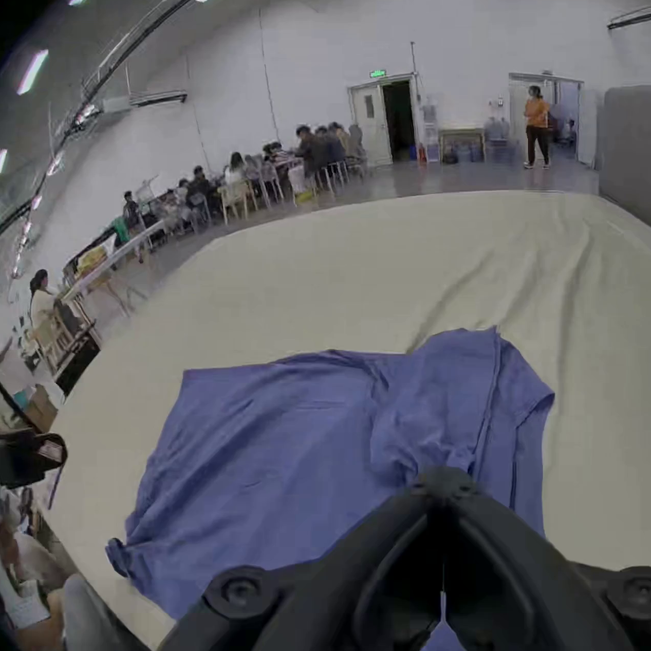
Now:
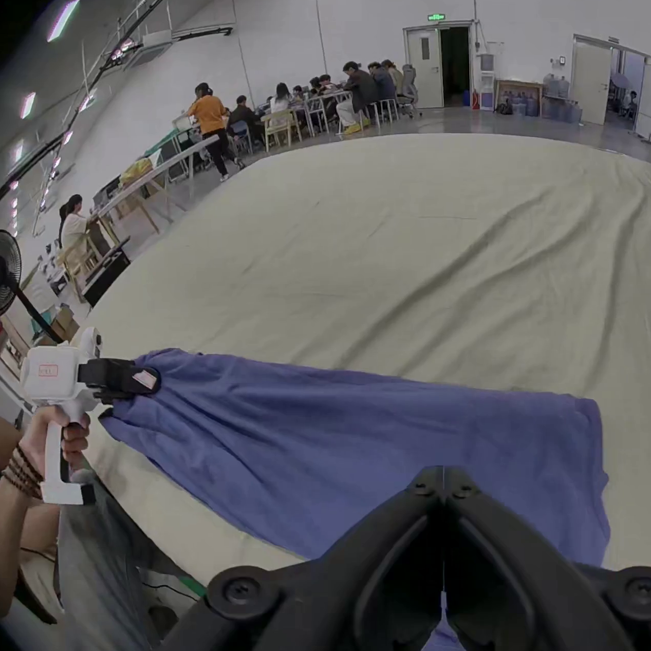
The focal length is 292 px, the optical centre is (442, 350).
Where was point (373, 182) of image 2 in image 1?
[314, 268]
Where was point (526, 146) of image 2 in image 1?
[467, 203]
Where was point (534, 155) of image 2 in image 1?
[475, 214]
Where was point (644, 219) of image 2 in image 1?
[592, 266]
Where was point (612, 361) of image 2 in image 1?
[564, 455]
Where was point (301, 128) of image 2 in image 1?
[256, 198]
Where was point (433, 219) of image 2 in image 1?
[371, 311]
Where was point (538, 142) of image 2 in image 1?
[479, 196]
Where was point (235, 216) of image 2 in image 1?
[186, 312]
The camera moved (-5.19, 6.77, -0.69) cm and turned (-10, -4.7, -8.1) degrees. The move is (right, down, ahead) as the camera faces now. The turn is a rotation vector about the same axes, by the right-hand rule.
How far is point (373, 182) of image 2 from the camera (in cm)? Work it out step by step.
In image 1: (314, 268)
Lens distortion: too large to triangulate
Depth by eye ≈ 65.0 cm
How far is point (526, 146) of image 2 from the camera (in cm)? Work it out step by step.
In image 1: (467, 203)
Lens distortion: too large to triangulate
Depth by eye ≈ 85.9 cm
